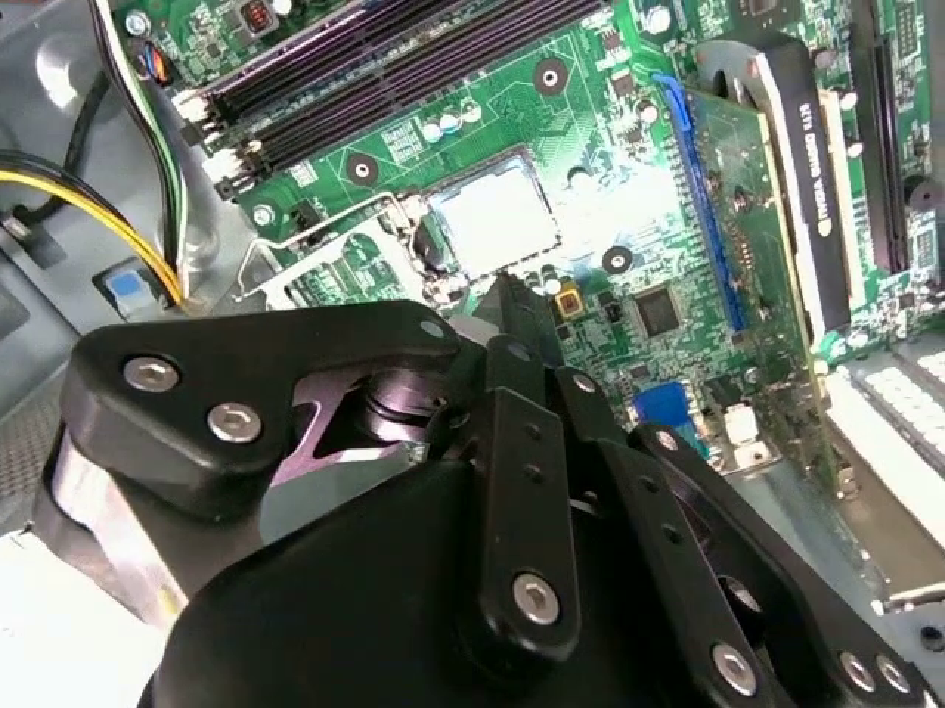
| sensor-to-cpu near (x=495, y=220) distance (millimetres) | 222 |
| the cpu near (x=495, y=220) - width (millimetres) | 40 |
